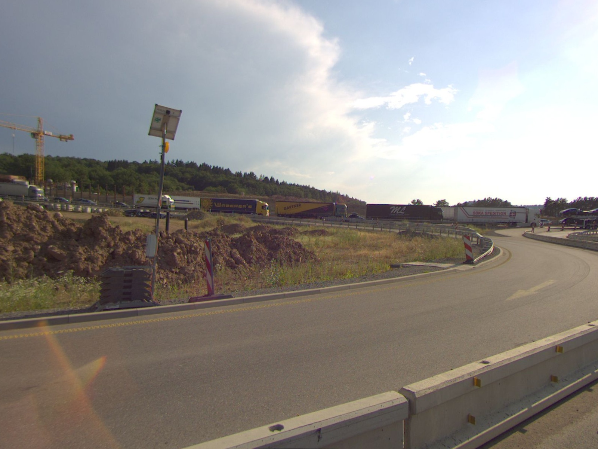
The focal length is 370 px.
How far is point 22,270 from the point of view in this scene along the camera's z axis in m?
9.97

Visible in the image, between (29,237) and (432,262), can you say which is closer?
(29,237)

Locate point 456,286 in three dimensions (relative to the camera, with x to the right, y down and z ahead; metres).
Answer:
(4.05, 1.53, 9.51)

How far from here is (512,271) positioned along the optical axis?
41.6ft

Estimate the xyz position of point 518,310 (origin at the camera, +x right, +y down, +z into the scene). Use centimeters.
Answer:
(404, 152, 680)

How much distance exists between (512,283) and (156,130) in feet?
31.5

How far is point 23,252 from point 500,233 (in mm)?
45176

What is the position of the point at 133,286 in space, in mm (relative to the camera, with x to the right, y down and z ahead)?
(-3020, 1091, 6670)

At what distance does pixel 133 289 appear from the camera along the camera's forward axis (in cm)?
672

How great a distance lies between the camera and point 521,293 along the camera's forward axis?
867cm

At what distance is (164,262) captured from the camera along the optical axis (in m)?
11.4

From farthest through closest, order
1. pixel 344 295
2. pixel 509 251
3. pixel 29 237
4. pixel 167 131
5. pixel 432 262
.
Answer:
pixel 509 251
pixel 432 262
pixel 29 237
pixel 344 295
pixel 167 131

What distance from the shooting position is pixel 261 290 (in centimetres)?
822

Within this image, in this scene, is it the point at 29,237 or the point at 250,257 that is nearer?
the point at 29,237

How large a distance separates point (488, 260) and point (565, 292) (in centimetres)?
802

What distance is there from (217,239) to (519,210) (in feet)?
264

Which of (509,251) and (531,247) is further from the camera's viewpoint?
(531,247)

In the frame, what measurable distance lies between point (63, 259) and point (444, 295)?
398 inches

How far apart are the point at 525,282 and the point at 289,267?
7.09 meters

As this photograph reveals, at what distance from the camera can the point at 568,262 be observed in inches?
633

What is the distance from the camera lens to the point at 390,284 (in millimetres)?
9664

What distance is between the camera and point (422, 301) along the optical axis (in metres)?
7.56

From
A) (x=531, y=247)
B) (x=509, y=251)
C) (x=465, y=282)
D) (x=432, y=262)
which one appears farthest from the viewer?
(x=531, y=247)
